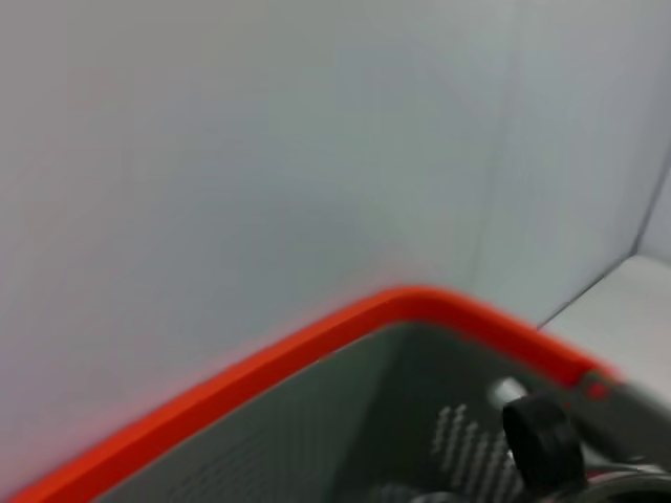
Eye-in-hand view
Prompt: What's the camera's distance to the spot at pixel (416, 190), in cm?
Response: approx. 39cm

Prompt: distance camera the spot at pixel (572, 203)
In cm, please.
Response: approx. 59cm

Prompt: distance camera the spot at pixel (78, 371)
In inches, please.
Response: approx. 11in

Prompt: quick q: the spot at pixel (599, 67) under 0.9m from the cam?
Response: yes

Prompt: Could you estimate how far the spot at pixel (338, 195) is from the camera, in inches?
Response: approx. 13in

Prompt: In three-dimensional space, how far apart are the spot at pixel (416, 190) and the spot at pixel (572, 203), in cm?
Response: approx. 26cm

